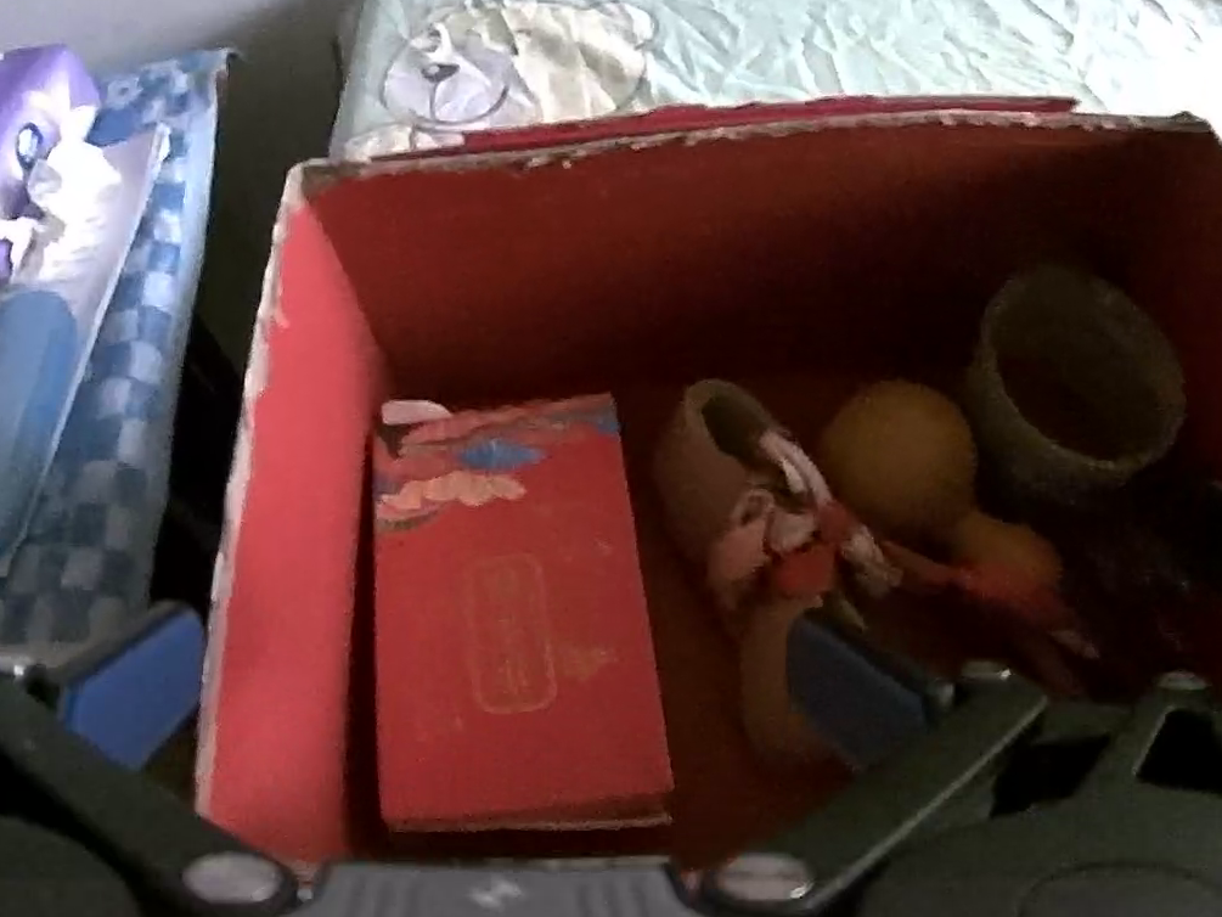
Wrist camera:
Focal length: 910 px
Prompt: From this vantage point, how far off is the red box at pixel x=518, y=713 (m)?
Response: 0.247 metres.

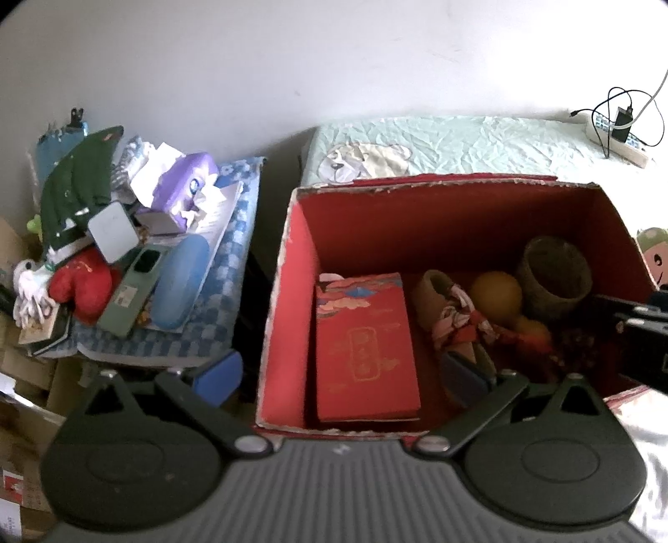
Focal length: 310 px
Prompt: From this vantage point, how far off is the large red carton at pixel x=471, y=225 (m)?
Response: 0.279 metres.

